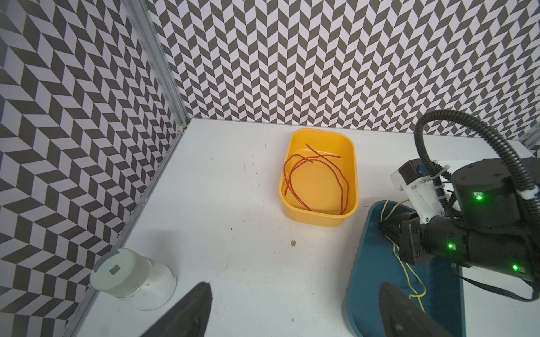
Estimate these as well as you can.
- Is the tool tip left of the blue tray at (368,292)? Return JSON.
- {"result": true}
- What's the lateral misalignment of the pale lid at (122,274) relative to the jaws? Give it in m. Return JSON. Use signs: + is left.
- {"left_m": 0.221}
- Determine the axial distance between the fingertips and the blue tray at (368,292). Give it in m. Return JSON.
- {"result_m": 0.171}
